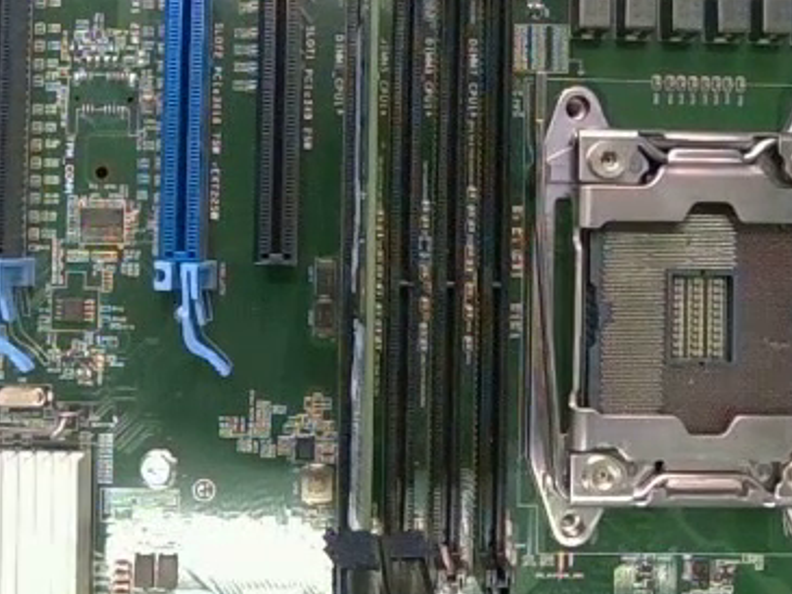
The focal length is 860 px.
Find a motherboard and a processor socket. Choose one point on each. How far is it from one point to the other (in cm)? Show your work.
Motherboard: pixel (224, 146), depth ≈ 19.4 cm
Processor socket: pixel (701, 308), depth ≈ 19.3 cm
Offset across the image ≈ 11.4 cm
Depth offset = 19.4 − 19.3 = 0.1 cm
Total distance = √(offset across the image² + depth offset²) = √(11.4² + 0.1²) = 11.4 cm
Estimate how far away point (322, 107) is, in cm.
19.5
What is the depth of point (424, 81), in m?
0.195
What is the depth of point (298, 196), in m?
0.193
